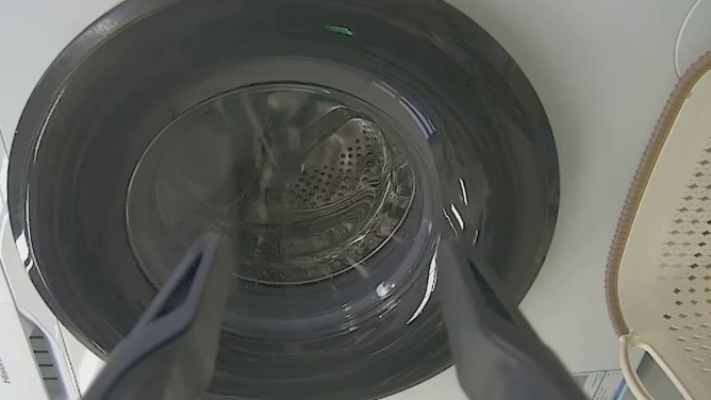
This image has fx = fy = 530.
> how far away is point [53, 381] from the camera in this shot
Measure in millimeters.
545 millimeters
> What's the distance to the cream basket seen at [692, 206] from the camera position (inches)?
19.1 inches
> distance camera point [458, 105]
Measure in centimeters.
39.5 centimeters
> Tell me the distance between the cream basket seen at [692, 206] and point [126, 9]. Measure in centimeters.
49.2 centimeters
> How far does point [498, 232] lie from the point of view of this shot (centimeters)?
46.8 centimeters
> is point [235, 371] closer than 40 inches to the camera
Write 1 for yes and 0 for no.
1
